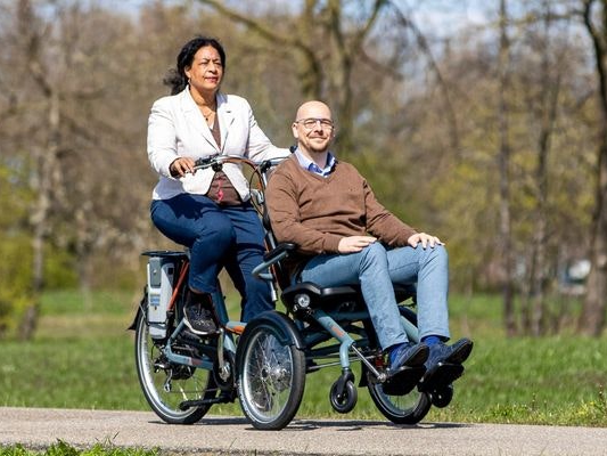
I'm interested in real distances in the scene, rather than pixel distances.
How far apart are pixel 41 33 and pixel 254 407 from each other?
60.3m

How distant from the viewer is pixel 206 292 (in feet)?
55.2

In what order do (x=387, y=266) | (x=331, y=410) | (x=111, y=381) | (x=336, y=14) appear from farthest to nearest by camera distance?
(x=336, y=14) → (x=111, y=381) → (x=331, y=410) → (x=387, y=266)

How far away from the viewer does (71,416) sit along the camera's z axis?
715 inches

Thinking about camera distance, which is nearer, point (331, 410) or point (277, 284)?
point (277, 284)

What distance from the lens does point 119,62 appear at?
7032 centimetres

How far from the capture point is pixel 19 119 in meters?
79.8

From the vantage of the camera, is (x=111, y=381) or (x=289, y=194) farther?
(x=111, y=381)

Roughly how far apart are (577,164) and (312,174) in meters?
55.5

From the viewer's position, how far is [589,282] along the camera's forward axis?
2268 inches

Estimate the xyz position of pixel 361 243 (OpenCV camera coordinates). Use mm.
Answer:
(287, 76, 15142)

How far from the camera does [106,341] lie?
54035 millimetres

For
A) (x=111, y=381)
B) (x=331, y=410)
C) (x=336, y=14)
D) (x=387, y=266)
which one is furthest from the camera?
(x=336, y=14)

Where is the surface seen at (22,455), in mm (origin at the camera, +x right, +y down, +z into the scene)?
(-1229, 992, 13394)

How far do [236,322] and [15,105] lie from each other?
57298 millimetres

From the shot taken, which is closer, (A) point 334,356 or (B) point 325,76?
(A) point 334,356

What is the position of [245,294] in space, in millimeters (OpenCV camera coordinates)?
(-320, 367, 16910)

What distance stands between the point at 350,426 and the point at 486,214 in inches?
2401

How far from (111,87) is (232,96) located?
55685 mm

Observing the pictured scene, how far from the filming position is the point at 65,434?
1537 cm

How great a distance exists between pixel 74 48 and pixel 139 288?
26.8ft

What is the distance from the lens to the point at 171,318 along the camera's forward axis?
1758 cm

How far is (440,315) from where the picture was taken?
14.8 m
